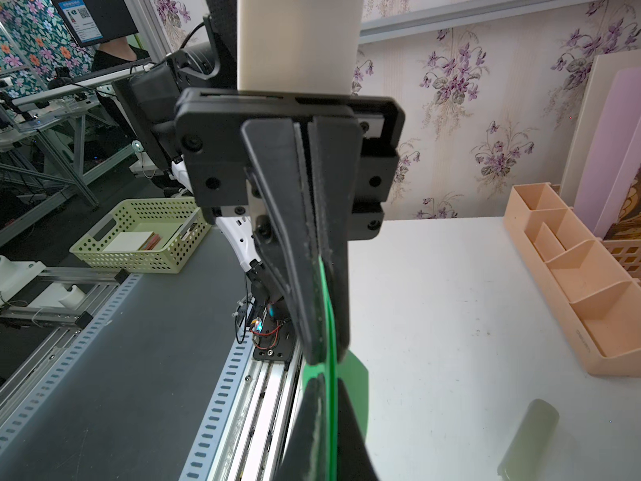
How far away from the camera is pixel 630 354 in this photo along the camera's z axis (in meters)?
0.340

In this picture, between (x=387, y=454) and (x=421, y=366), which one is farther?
(x=421, y=366)

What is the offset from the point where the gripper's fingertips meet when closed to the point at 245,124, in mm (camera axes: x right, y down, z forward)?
(-28, -89, 2)

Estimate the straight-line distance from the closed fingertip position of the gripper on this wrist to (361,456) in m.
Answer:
0.033

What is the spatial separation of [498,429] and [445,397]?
0.067 m

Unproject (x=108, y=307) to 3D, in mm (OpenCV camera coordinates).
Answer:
(-496, 145, 632)

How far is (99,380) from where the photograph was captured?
50.1 centimetres

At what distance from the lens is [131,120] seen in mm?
370

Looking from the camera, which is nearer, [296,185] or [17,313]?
[296,185]

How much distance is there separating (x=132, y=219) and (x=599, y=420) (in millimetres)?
1083

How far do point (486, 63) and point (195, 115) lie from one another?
0.609 meters

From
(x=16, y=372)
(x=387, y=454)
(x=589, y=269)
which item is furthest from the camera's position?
(x=16, y=372)

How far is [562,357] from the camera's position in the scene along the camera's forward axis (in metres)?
0.404

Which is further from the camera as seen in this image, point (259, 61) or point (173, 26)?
point (173, 26)

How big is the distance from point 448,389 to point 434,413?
41mm

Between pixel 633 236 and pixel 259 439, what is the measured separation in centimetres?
66.5

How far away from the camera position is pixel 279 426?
1.315 feet

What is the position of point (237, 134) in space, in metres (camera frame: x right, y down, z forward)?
(-0.032, -0.039, 0.105)

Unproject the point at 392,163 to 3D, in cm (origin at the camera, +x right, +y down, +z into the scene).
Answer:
(3.5, -3.5, 13.2)

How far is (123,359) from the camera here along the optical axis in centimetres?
52.5

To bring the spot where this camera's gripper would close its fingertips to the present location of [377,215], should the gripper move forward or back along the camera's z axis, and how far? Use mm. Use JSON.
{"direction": "forward", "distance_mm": 51}

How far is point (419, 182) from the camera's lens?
26.71 inches

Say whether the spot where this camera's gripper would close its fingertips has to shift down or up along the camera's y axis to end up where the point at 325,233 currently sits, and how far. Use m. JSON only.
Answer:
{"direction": "up", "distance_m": 0.052}

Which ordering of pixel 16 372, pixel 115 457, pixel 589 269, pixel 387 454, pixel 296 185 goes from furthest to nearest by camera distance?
pixel 16 372
pixel 589 269
pixel 115 457
pixel 387 454
pixel 296 185

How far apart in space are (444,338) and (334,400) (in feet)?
1.464

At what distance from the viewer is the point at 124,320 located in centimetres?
59.4

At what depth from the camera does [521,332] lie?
1.448 feet
